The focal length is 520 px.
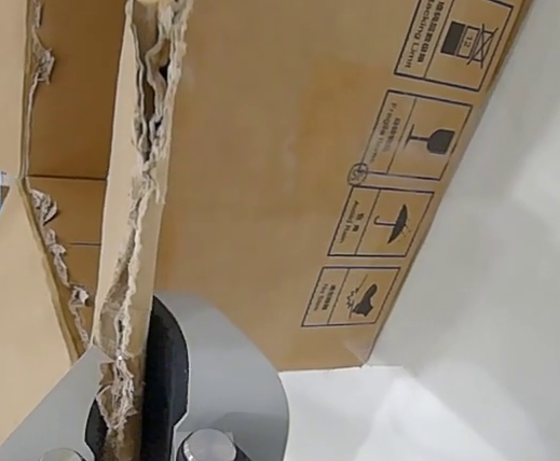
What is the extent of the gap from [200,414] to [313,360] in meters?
0.191

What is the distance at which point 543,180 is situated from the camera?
0.230 meters

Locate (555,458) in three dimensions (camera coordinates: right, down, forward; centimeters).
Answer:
(10.4, 8.7, 20.8)

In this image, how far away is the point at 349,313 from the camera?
270 millimetres

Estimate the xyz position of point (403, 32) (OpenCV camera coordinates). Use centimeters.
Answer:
(4.1, -6.9, 21.2)

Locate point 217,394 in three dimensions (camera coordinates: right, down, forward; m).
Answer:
(-0.012, 0.030, 0.091)

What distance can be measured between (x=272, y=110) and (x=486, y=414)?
0.518ft

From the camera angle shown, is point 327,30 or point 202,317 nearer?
point 202,317

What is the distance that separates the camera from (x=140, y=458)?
0.103 metres

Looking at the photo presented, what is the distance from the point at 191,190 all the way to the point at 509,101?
0.469ft

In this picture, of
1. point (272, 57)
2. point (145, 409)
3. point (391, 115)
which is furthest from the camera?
point (391, 115)

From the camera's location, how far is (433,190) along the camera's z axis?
263 mm

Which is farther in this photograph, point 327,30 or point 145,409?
point 327,30

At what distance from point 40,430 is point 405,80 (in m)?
0.188

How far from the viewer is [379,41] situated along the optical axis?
0.683ft

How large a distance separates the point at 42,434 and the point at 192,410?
0.028 metres

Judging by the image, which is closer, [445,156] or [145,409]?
[145,409]

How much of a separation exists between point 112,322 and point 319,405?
0.833ft

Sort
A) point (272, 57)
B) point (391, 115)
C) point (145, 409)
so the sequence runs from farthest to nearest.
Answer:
1. point (391, 115)
2. point (272, 57)
3. point (145, 409)

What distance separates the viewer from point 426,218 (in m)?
0.270

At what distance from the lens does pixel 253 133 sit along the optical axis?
194 millimetres

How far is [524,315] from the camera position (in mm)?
228

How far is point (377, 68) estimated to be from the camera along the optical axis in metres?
0.212
